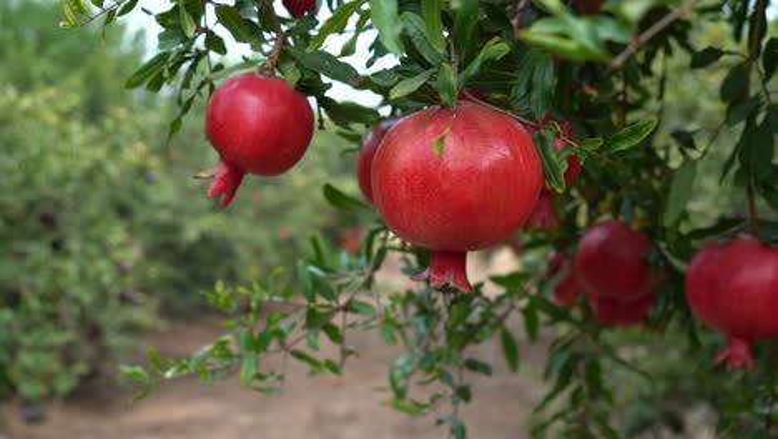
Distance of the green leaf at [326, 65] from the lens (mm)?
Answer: I'd say 800 mm.
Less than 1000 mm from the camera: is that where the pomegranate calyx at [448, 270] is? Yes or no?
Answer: Yes.
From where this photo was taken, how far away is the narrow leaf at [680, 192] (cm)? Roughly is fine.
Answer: Around 78 cm.
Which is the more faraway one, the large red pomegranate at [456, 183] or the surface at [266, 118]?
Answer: The surface at [266, 118] is deeper.
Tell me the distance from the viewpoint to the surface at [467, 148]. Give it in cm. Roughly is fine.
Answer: The camera is 68 cm from the surface at [467, 148].
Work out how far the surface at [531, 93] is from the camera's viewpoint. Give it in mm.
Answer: 739 mm from the camera.
